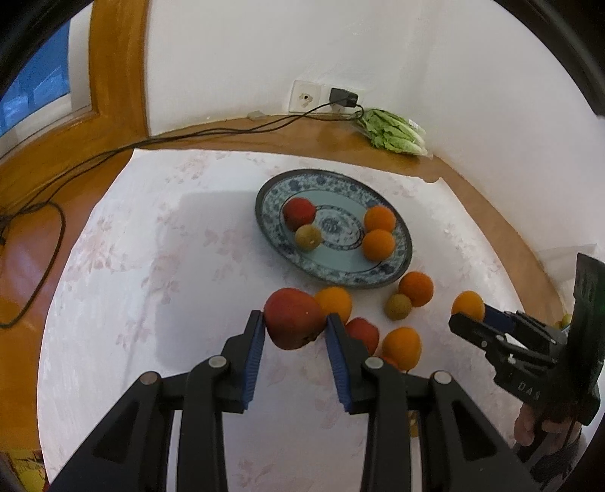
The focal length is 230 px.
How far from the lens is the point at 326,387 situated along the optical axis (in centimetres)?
14.8

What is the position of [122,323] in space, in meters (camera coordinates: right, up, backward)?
(-0.133, -0.051, -0.140)

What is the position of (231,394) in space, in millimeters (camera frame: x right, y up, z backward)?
(-20, -45, -66)

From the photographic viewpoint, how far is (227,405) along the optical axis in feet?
0.21

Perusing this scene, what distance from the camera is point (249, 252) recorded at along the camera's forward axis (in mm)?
208

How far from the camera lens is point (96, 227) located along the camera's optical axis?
7.31 inches

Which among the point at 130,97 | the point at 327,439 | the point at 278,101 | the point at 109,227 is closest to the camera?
the point at 327,439

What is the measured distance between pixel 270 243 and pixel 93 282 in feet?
0.56

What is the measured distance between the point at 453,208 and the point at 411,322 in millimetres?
291

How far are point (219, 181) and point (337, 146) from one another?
26.7 centimetres

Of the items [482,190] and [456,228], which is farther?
[482,190]

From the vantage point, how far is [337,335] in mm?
96

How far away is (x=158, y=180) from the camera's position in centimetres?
25.1

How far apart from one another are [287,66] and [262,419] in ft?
1.97

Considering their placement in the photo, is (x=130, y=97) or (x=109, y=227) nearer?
(x=109, y=227)

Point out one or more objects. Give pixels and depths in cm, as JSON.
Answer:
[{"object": "blue patterned plate", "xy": [393, 265], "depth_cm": 21.9}, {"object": "red apple", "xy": [293, 317], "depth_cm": 10.6}]

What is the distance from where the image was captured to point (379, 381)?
0.07 meters

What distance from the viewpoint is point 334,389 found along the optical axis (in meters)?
0.15
